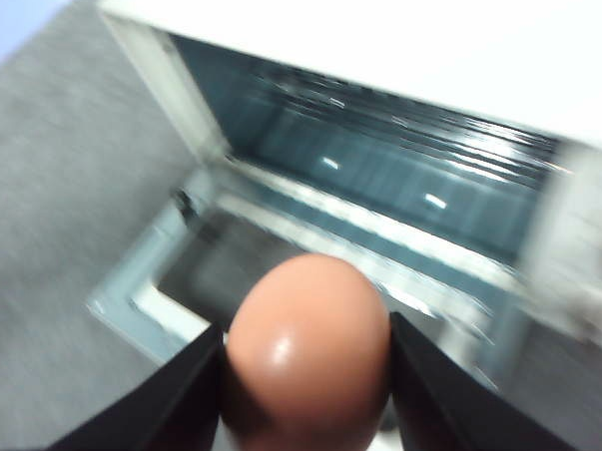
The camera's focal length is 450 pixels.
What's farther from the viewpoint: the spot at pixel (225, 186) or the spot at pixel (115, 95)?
spot at pixel (115, 95)
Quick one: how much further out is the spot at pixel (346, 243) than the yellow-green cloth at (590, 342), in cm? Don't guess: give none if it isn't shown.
none
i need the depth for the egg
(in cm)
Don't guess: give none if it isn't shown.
9.5
